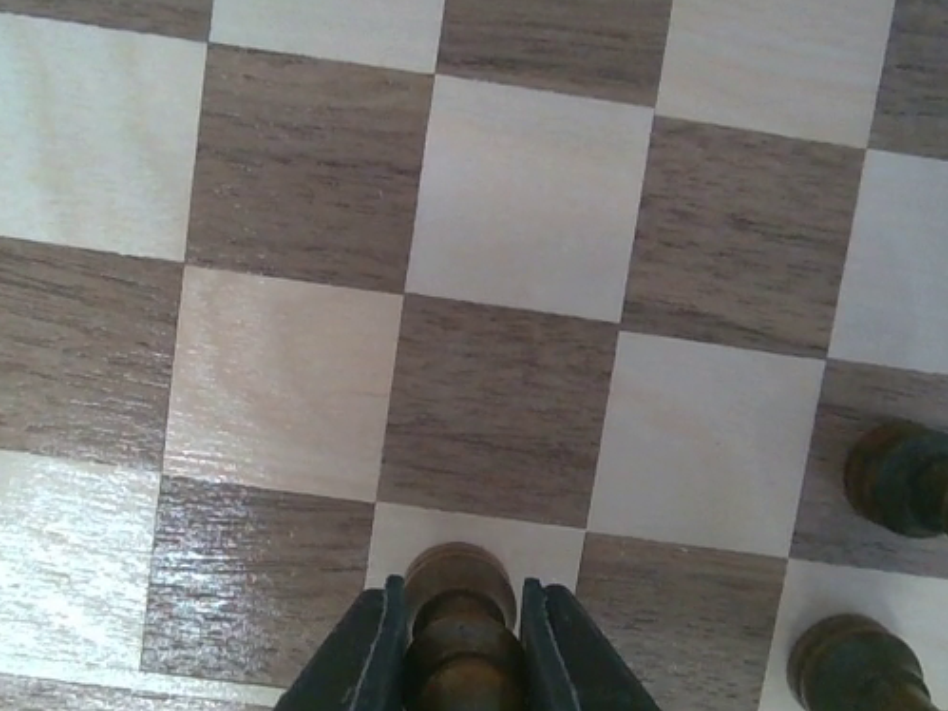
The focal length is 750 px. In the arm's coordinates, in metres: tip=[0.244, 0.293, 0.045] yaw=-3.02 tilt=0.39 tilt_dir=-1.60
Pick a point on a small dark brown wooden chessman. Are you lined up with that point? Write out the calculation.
Small dark brown wooden chessman: pixel (912, 478)
Going straight down, the gripper lands at: (464, 626)
Offset right in the image ≈ 0.060 m
Offset up in the image ≈ 0.018 m
Image right, in the arm's axes = (cos(yaw), sin(yaw)) = (cos(-3.02), sin(-3.02)) = (-0.993, -0.121)
Image up, in the arm's axes = (-sin(yaw), cos(yaw)) = (0.121, -0.993)
Move = offset right × image right + offset up × image up = 0.060 × (-0.993, -0.121) + 0.018 × (0.121, -0.993) = (-0.057, -0.025) m
Goal = tip + move = (0.244, 0.293) + (-0.057, -0.025) = (0.187, 0.268) m
Length of the move = √((-0.057)² + (-0.025)²) = 0.062 m
Lined up (within 0.02 m)? 0.062 ≥ 0.02, so no
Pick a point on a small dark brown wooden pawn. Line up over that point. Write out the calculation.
Small dark brown wooden pawn: pixel (464, 670)
Going straight down, the gripper lands at: (464, 626)
Offset right in the image ≈ -0.002 m
Offset up in the image ≈ 0.003 m
Image right, in the arm's axes = (cos(yaw), sin(yaw)) = (cos(-3.02), sin(-3.02)) = (-0.993, -0.121)
Image up, in the arm's axes = (-sin(yaw), cos(yaw)) = (0.121, -0.993)
Move = offset right × image right + offset up × image up = -0.002 × (-0.993, -0.121) + 0.003 × (0.121, -0.993) = (0.002, -0.003) m
Goal = tip + move = (0.244, 0.293) + (0.002, -0.003) = (0.246, 0.290) m
Length of the move = √(0.002² + (-0.003)²) = 0.004 m
Already lined up (within 0.02 m)? 0.004 < 0.02, so yes
